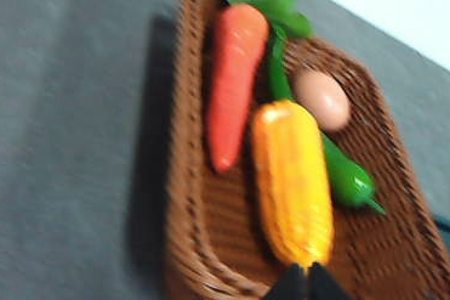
In this picture, how far from the camera is the green pepper, in mm? No need to be exact. Leave out the unit. Answer: 399
The brown wicker basket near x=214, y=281: how do the jaws need to move on all three axes to get there, in mm? No need to be exact. Leave out the unit. Use signs: + is left and down and forward. Answer: [39, 62, 90]
Which sits nearest the claw tips: the tan egg-like ball or the corn? Answer: corn
The red-orange carrot right of the gripper? Answer: No
Sideways, where's the green pepper compared to the fingertips, in mm? No need to be exact. Leave out the unit. Use signs: + is left. Answer: -29
What is the depth gap between the gripper fingertips and the red-orange carrot, along the approach direction only, in mm? No need to be exact. Leave out the unit. Answer: 267
